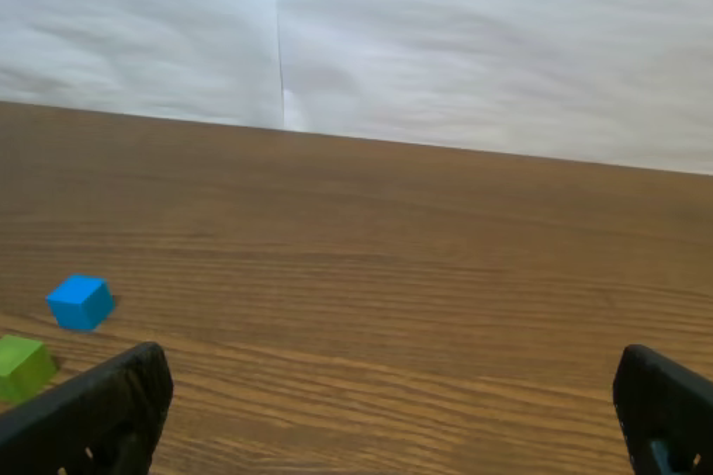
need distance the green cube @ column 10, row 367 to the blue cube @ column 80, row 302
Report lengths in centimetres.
6.0 cm.
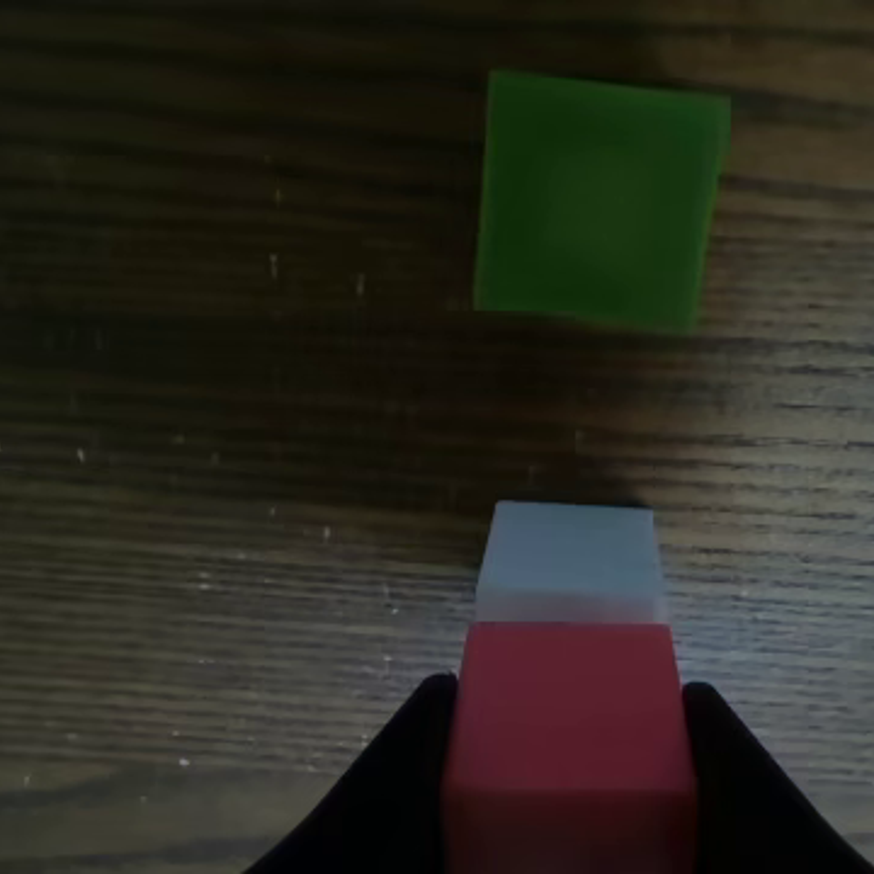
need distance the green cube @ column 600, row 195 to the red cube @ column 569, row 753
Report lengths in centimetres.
6.0 cm.
